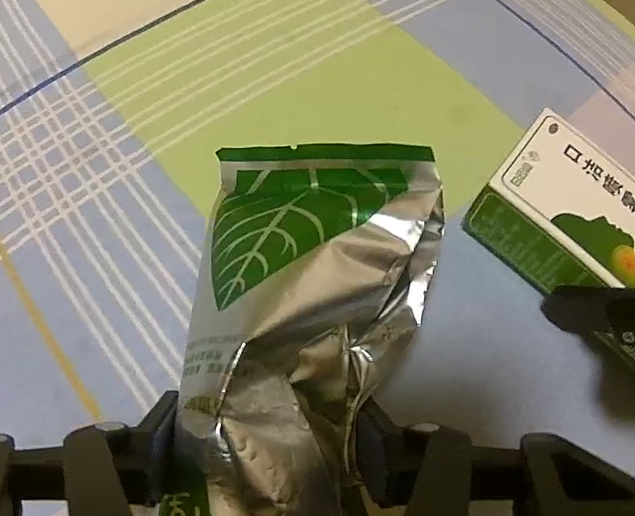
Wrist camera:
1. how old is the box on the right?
Can't tell the box's age from a photo.
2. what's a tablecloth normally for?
It covers a table to protect it and make it look nice.
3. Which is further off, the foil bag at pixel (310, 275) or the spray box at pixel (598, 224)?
the spray box
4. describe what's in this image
A crumpled silver and green packet sits between black gripper fingers over a plaid cloth, with a green and white box off to the right.
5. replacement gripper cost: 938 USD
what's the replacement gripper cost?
938 USD
